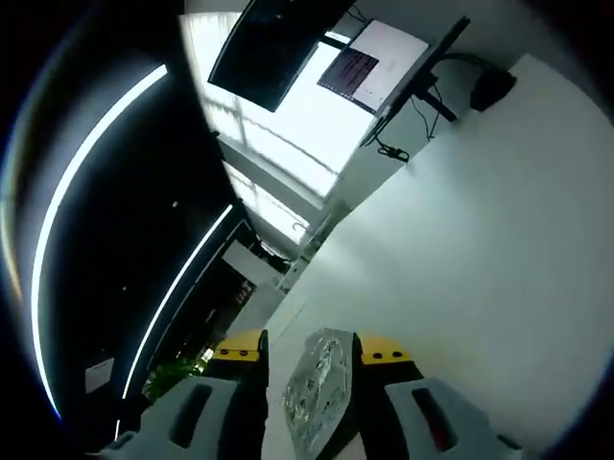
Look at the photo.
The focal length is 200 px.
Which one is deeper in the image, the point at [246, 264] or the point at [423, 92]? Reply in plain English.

The farther one is the point at [246, 264].

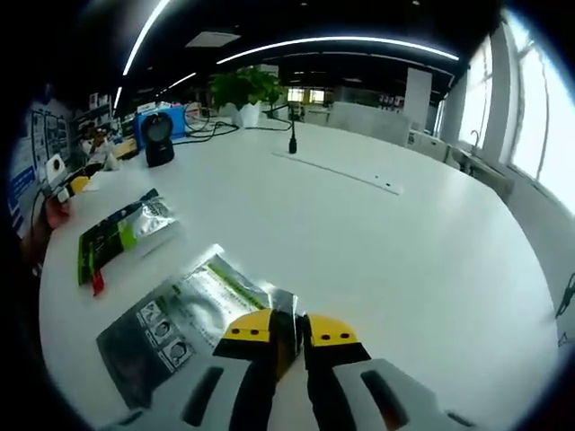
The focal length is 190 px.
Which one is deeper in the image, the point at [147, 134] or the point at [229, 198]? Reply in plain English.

The farther one is the point at [147, 134].

